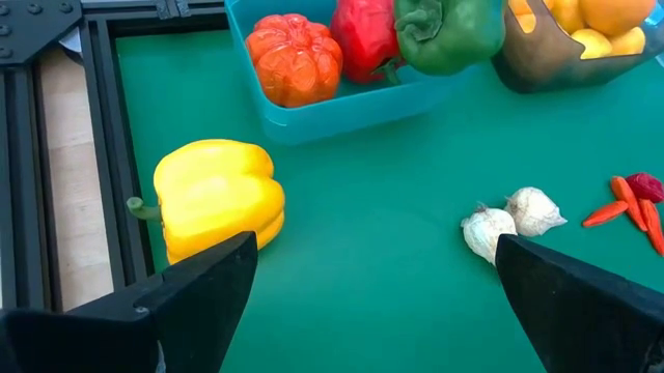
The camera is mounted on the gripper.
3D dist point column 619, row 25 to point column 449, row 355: 38.7 cm.
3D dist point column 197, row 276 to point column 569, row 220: 36.1 cm.
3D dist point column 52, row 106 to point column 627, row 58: 54.8 cm.
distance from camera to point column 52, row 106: 25.7 cm.
